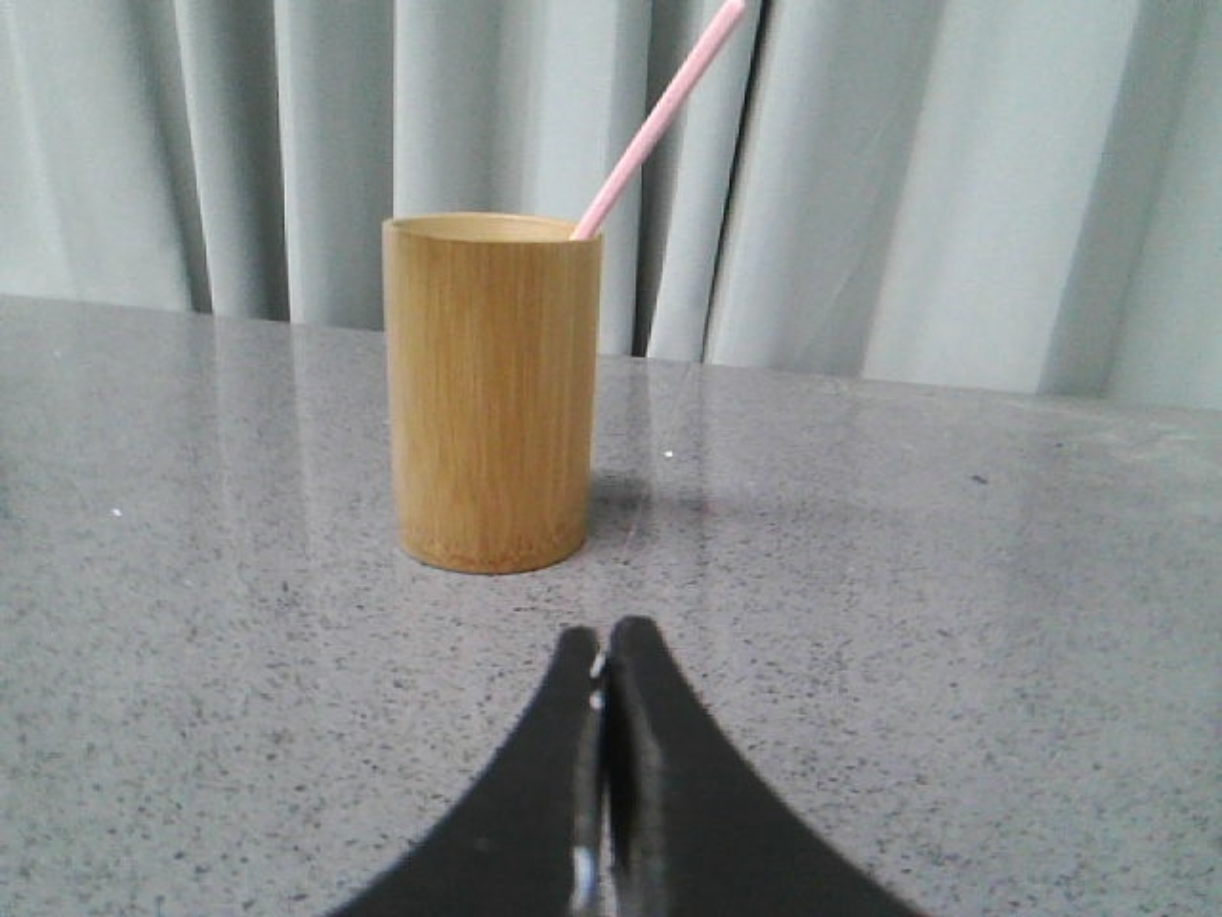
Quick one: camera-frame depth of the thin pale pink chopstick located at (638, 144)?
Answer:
The camera is 335mm from the thin pale pink chopstick located at (638, 144).
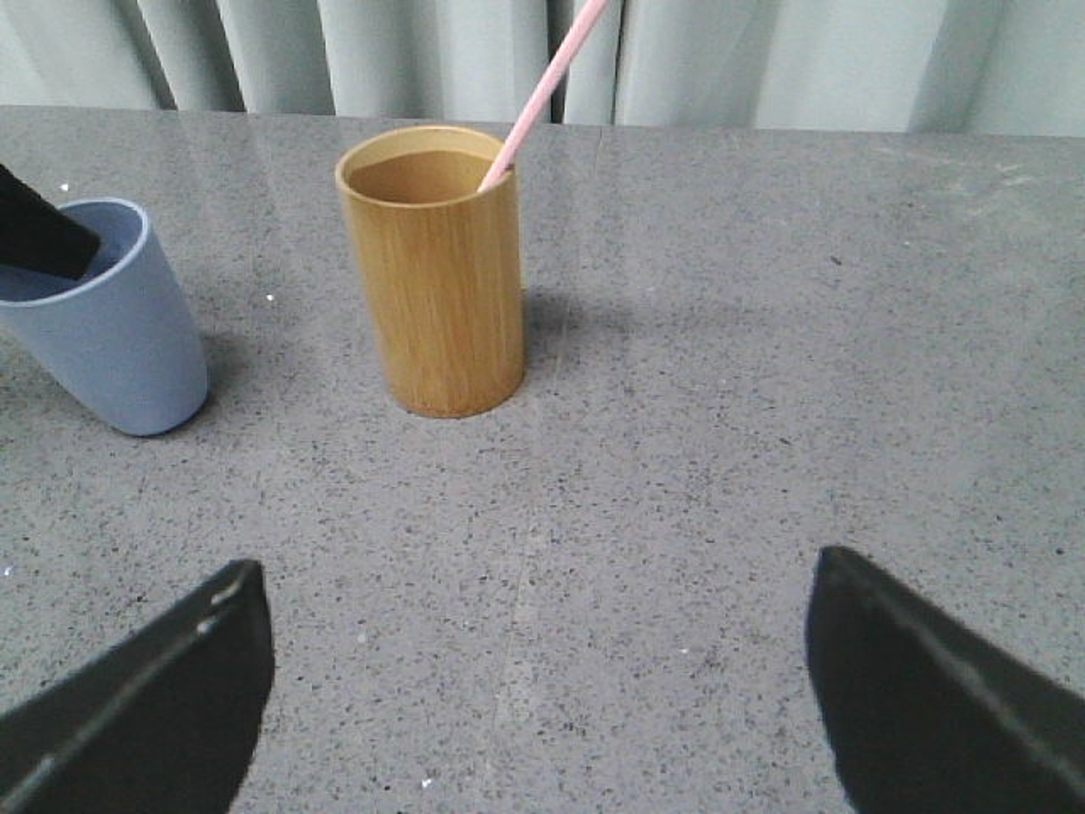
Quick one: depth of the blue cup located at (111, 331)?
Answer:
The camera is 377mm from the blue cup located at (111, 331).
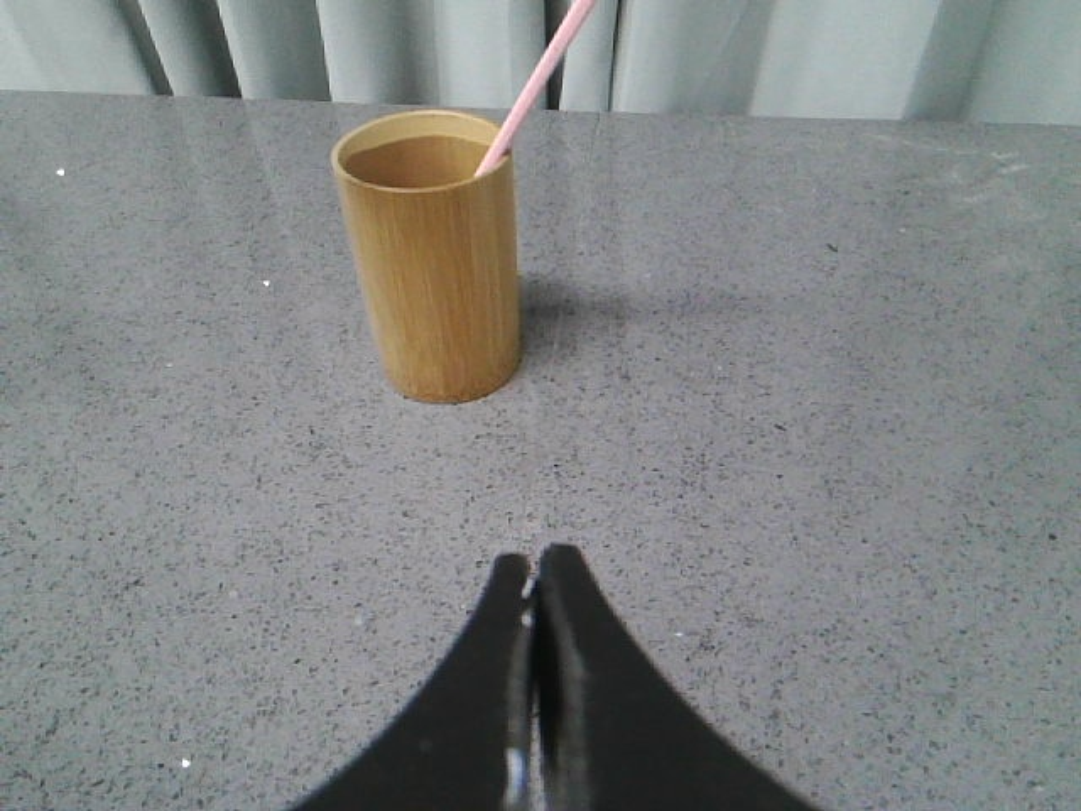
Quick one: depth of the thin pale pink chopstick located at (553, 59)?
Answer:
The camera is 345mm from the thin pale pink chopstick located at (553, 59).
